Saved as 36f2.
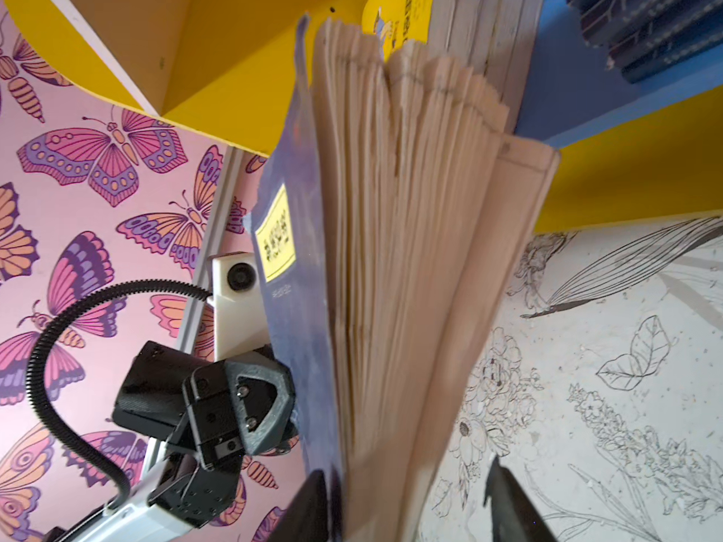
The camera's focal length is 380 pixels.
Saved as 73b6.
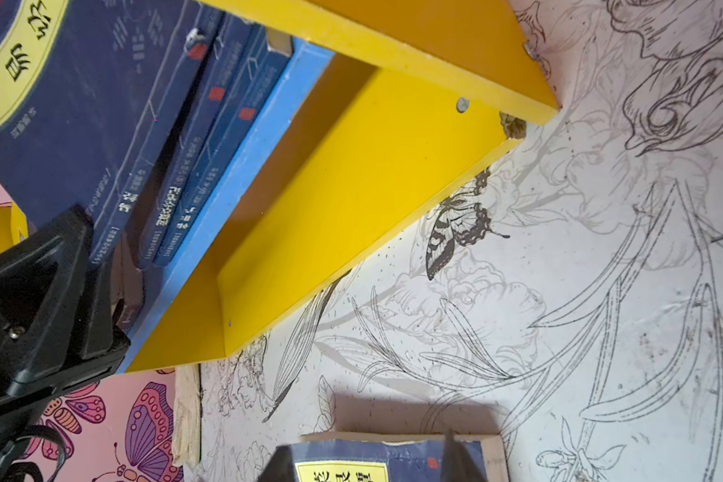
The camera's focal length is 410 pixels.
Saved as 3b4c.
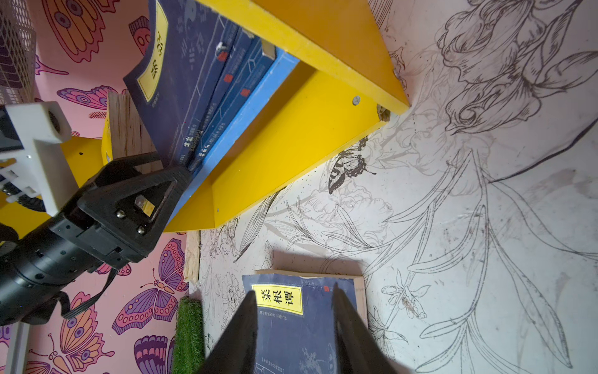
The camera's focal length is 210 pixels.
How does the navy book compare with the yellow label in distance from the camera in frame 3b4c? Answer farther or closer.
closer
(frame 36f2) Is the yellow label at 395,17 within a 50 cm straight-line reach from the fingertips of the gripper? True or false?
true
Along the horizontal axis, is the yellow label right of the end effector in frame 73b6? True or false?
false
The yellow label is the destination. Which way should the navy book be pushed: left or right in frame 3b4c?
right
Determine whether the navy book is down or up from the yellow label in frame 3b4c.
up
